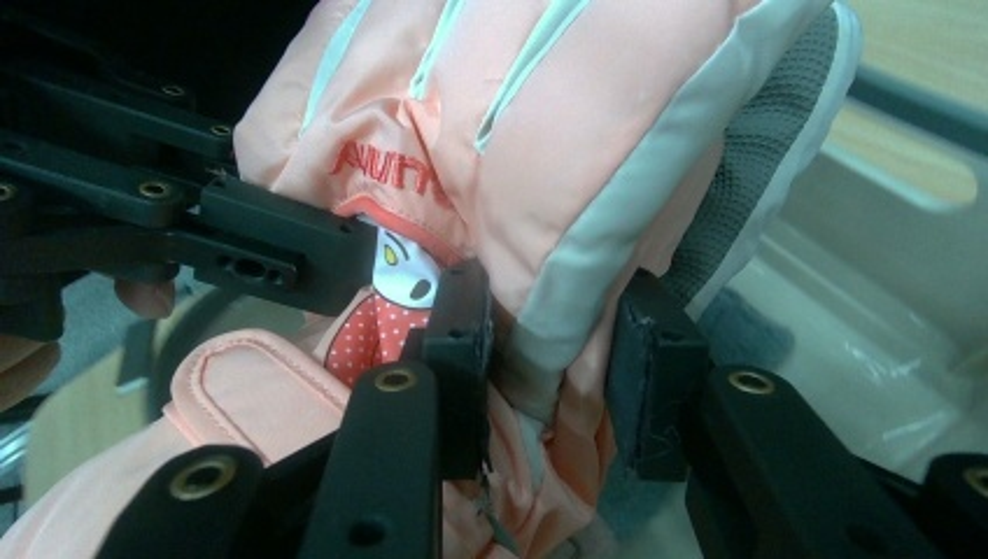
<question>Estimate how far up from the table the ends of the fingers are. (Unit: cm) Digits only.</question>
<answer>12.2</answer>
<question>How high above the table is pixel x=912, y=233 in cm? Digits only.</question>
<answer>3.9</answer>
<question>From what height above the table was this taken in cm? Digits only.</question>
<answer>21.9</answer>
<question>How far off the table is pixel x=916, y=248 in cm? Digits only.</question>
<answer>3.3</answer>
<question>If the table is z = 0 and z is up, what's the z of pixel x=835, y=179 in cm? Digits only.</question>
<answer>4.3</answer>
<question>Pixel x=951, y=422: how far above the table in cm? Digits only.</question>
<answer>0.0</answer>
